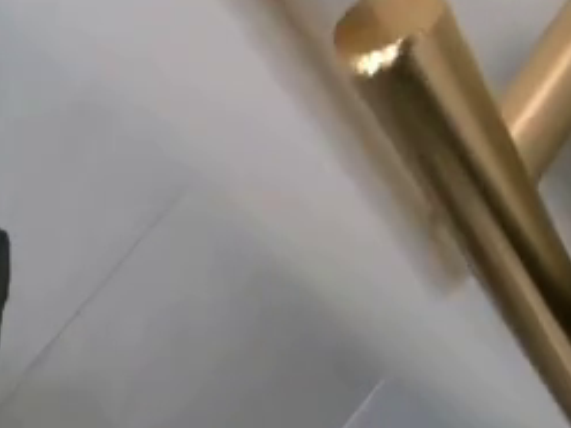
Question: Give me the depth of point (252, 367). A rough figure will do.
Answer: 72 centimeters.

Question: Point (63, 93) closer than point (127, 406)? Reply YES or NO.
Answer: YES.

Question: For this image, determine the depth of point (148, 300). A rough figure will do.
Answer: 62 centimeters.

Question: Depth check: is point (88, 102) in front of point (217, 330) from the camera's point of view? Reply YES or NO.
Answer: YES.

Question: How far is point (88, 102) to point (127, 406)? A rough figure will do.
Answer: 28 centimeters.

